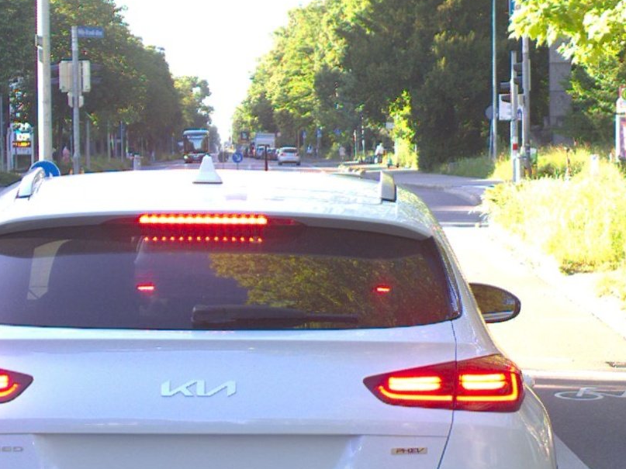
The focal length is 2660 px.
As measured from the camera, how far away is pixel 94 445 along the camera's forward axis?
6094 millimetres

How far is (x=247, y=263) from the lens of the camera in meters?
6.42

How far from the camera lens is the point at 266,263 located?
6474 millimetres

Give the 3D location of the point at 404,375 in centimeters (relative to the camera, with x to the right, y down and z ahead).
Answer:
(21, 33, 623)

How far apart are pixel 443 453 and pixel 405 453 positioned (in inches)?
3.7

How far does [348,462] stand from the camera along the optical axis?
6164 millimetres

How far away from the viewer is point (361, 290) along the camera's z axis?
6.52 m

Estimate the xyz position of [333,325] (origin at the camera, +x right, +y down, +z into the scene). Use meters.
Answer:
(0.05, 0.21, 6.19)

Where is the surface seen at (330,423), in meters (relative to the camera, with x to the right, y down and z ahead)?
(0.04, 0.44, 6.15)

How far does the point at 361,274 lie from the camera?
655 cm

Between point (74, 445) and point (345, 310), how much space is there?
0.73 m

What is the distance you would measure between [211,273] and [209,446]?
0.51 m

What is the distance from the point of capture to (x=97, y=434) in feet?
20.1

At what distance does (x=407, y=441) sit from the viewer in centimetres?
614

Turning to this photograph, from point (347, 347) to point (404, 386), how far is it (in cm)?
16

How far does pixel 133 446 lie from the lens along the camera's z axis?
20.0 ft

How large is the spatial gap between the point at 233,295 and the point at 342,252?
1.35 feet
